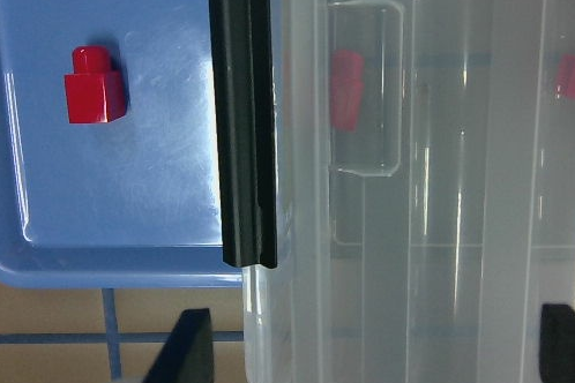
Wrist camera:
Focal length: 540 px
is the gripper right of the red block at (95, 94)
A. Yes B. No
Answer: A
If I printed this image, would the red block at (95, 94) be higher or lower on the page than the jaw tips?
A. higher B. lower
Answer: A
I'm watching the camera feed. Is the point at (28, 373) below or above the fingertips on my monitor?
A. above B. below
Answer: B
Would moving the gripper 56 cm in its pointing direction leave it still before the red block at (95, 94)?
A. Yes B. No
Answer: B
